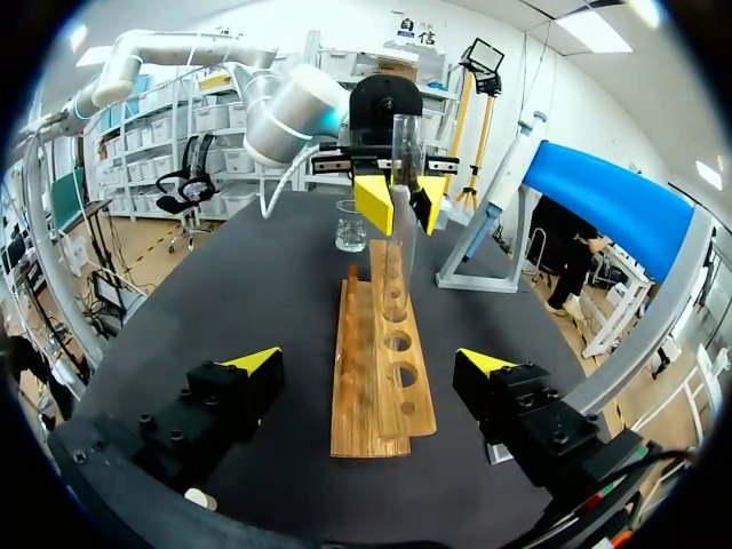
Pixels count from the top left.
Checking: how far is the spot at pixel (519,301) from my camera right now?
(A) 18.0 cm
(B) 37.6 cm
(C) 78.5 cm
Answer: B
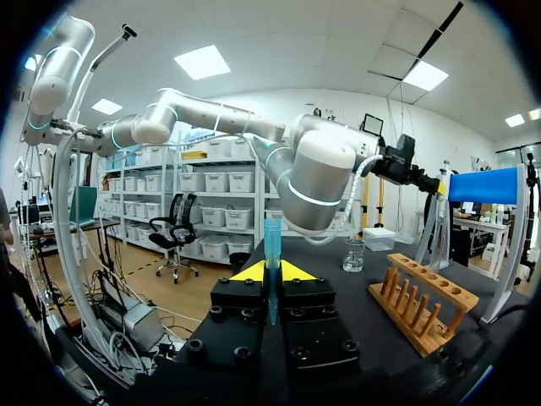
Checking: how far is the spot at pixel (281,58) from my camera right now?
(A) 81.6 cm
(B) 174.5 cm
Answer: B
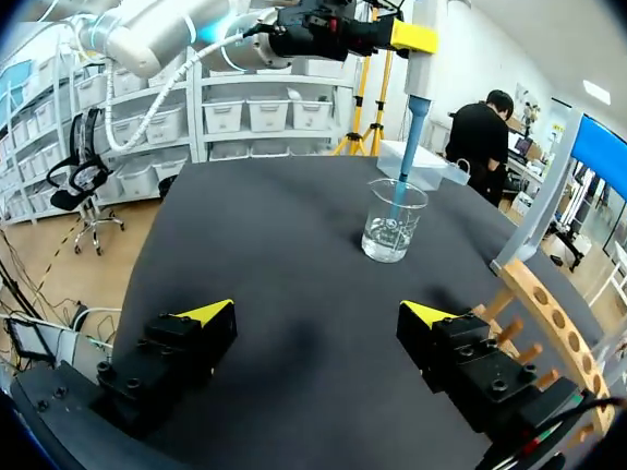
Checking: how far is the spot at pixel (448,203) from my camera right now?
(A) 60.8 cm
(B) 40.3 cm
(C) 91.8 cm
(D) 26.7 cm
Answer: B
